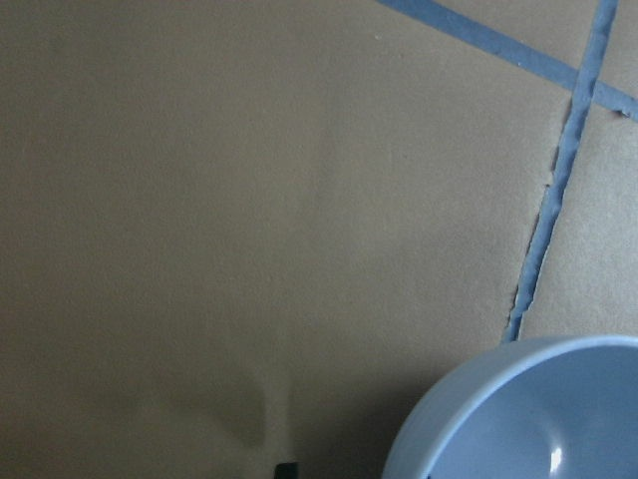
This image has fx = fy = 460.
**Question:** So how far is the blue bowl at pixel (518, 419) from the point at (556, 76)? I need it in inches.
**Answer:** About 6 in

**Question:** What's the depth of the point at (96, 303) in this frame? I need it in inches.
**Answer:** About 7 in

**Question:** Say the depth of the blue bowl at pixel (518, 419). I need it in inches.
**Answer:** About 8 in

**Question:** What is the true 3D distance from the point at (271, 399) to the point at (18, 166)? I need it in inches.
**Answer:** About 5 in

**Question:** Does the point at (271, 399) appear deeper in the image than the point at (586, 145)?
**Answer:** No

**Question:** Need depth of the point at (18, 166) from the camera. I need it in inches.
**Answer:** About 6 in

**Question:** Looking at this photo, what's the depth of the point at (543, 54)? I need it in inches.
**Answer:** About 8 in

